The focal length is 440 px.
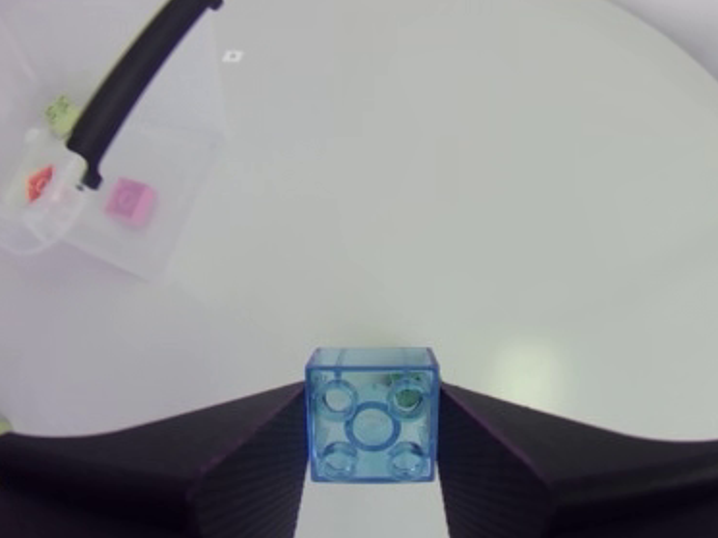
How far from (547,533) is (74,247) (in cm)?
39.2

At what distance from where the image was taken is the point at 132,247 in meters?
0.32

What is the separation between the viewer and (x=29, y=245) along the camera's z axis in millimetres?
148

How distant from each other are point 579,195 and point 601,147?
0.07m

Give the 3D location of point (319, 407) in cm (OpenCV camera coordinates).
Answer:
(-0.9, 3.2, 9.7)

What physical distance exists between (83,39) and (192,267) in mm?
216

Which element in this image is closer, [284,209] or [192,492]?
[192,492]

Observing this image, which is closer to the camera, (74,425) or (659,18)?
(74,425)

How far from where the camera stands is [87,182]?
156 mm

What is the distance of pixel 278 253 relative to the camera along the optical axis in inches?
12.87

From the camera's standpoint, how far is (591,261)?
0.34 metres

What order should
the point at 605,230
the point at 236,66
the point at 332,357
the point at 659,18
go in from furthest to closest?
the point at 659,18 > the point at 236,66 > the point at 605,230 > the point at 332,357

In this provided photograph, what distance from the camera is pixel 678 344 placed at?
0.32 meters

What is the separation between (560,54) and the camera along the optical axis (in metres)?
0.41

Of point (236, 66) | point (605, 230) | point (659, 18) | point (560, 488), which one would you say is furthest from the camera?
point (659, 18)

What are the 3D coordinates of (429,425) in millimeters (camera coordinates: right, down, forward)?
(16, 36, 95)

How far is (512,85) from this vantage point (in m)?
0.39

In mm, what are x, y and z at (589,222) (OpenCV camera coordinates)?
(201, -41, 345)

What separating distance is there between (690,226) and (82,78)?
608 millimetres

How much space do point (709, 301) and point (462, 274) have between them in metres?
0.26

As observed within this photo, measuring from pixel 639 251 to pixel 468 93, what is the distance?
0.711ft

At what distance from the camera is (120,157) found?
34.7 cm

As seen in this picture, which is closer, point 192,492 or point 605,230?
point 192,492
